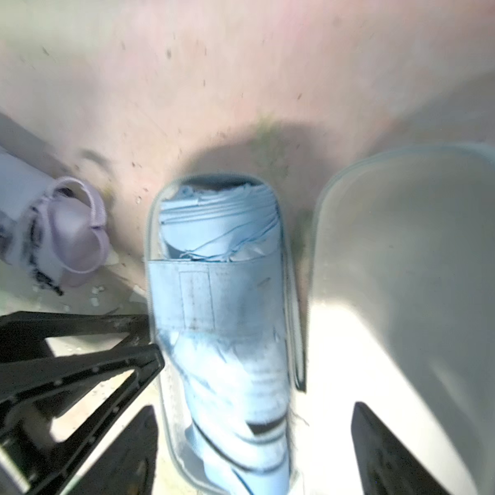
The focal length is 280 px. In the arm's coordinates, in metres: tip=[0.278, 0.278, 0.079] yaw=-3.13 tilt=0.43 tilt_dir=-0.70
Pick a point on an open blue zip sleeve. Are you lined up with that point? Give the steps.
Open blue zip sleeve: at (219, 297)
Going straight down, the gripper lands at: (273, 362)
Offset right in the image ≈ -0.021 m
Offset up in the image ≈ 0.030 m
Image right, in the arm's axes = (cos(yaw), sin(yaw)) = (cos(-3.13), sin(-3.13)) = (-1.000, -0.012)
Image up, in the arm's axes = (-sin(yaw), cos(yaw)) = (0.012, -1.000)
Move = offset right × image right + offset up × image up = -0.021 × (-1.000, -0.012) + 0.030 × (0.012, -1.000) = (0.021, -0.030) m
Target = tip + move = (0.278, 0.278) + (0.021, -0.030) = (0.299, 0.248) m
Distance to move = √(0.021² + (-0.030)²) = 0.037 m
Lined up (within 0.02 m)? 0.037 ≥ 0.02, so no
